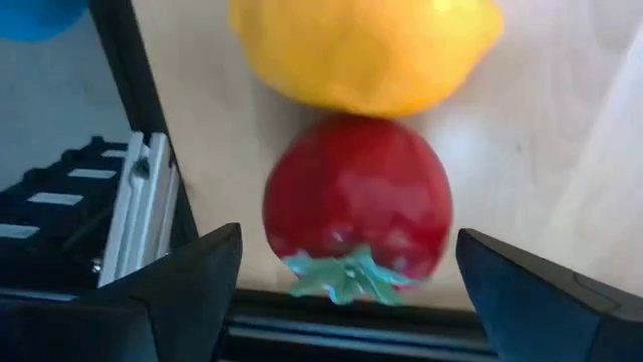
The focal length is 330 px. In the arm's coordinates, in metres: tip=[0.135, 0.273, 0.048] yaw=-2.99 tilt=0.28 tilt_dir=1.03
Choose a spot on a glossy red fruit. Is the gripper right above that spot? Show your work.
Glossy red fruit: at (358, 192)
Going straight down, the gripper lands at: (355, 238)
Gap right in the picture ~ 0.000 m
Gap up in the picture ~ 0.021 m
Picture right, in the arm's axes = (cos(yaw), sin(yaw)) = (cos(-2.99), sin(-2.99)) = (-0.989, -0.151)
Picture up, in the arm's axes = (-sin(yaw), cos(yaw)) = (0.151, -0.989)
Move = gap right * picture right + gap up * picture up = 0.000 * (-0.989, -0.151) + 0.021 * (0.151, -0.989) = (0.003, -0.021) m
New position = tip + move = (0.135, 0.273) + (0.003, -0.021) = (0.138, 0.252) m
Length of the move = sqrt(0.003**2 + (-0.021)**2) = 0.021 m
Lined up (within 0.02 m)? 0.021 >= 0.02, so no
